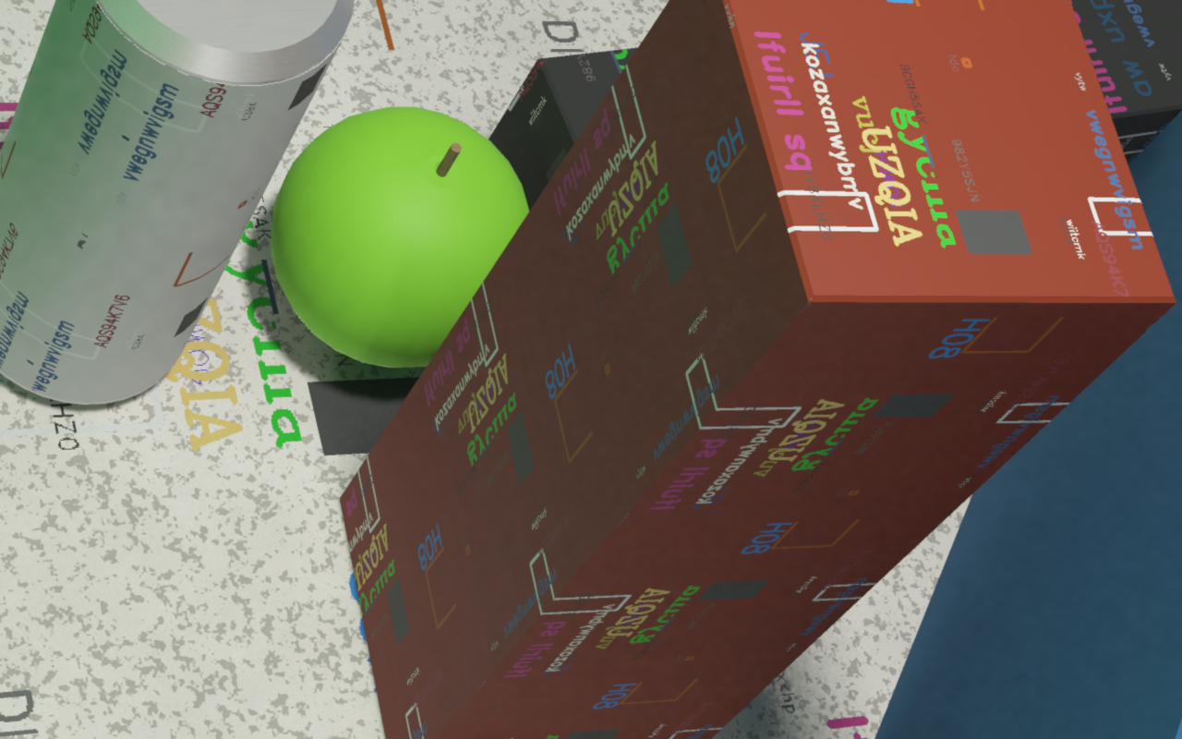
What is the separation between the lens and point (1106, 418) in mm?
620

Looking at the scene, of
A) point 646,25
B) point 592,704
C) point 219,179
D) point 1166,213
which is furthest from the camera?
point 646,25

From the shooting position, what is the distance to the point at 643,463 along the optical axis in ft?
1.589

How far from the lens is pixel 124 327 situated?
582 millimetres

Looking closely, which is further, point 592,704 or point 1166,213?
point 1166,213

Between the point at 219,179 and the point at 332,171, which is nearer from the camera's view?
the point at 219,179

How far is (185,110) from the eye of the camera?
516 millimetres

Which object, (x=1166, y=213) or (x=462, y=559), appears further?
(x=1166, y=213)

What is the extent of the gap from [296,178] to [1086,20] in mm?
231

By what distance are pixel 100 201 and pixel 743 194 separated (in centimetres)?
15.5

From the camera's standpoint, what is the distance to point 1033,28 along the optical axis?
479 mm

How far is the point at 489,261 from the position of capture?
0.615 metres

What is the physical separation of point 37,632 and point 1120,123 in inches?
12.37

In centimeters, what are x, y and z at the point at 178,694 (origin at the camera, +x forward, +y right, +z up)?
(58.8, -8.8, -6.9)

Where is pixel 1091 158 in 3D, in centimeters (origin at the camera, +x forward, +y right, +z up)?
(46.9, 8.5, 3.6)

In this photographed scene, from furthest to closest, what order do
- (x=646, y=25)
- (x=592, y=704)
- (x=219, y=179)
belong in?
(x=646, y=25) > (x=592, y=704) > (x=219, y=179)

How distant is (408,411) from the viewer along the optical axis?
0.586 metres

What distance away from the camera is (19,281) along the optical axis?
0.578 meters

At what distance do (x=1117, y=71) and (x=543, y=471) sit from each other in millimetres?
268

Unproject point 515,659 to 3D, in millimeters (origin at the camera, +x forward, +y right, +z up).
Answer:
(543, -15, -57)

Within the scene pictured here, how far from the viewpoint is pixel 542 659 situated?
54.6cm

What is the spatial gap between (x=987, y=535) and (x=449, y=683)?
6.17 inches

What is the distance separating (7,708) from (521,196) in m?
0.162
